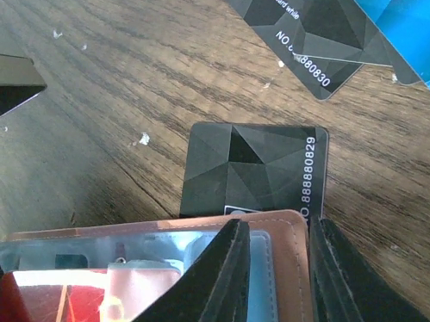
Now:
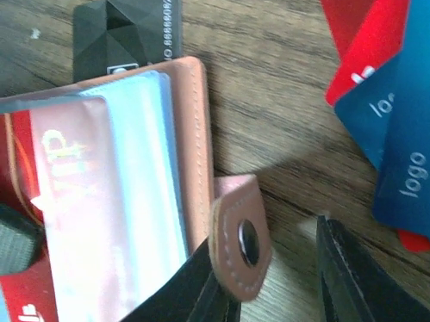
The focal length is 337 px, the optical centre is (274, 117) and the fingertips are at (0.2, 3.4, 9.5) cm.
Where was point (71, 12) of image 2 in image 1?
[188, 127]
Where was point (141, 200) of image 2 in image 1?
out of view
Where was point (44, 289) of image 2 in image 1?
out of view
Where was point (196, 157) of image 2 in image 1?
out of view
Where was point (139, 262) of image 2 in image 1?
out of view
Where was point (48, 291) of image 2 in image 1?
out of view
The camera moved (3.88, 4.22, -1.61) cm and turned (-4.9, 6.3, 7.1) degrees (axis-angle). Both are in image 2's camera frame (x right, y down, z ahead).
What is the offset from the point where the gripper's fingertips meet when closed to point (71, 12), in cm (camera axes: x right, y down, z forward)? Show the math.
Same point in image 1: (188, 127)
Lens distortion: small
Without the rotation = (188, 127) rotated by (4.9, -6.3, -7.1) degrees = (148, 111)
Disparity in y = 111 − 12 = 99 px
Pixels from centre = 111 − 117 = -6 px
Depth = (focal length × move down − pixels from centre × move ahead) ÷ disparity = (337 × 4.22 − (-6) × (-1.61)) ÷ 99 = (1422.14 − 9.66) ÷ 99 = 1412.48 ÷ 99 = 14.3 cm
Right of the camera ≈ -8.8 cm
Down from the camera ≈ -4.5 cm
From the fingertips = (right, down, depth) − fingertips = (-8.8, -4.5, 14.3) − (0.2, 3.4, 9.5) = (-9.0, -7.9, 4.8) cm
Between the fingers? no
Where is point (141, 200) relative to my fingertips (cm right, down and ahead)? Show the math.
Same point in image 1: out of view, so can't triangulate
Estimated depth ≈ 10.6 cm
Right of the camera = (x − centre x) × depth ÷ focal length = (141 − 274) × 10.6 ÷ 337 = -4.2 cm
Down from the camera = (y − centre y) × depth ÷ focal length = (200 − 117) × 10.6 ÷ 337 = 2.6 cm
From the fingertips = (right, down, depth) − fingertips = (-4.2, 2.6, 10.6) − (0.2, 3.4, 9.5) = (-4.4, -0.8, 1.1) cm
Between the fingers? maybe
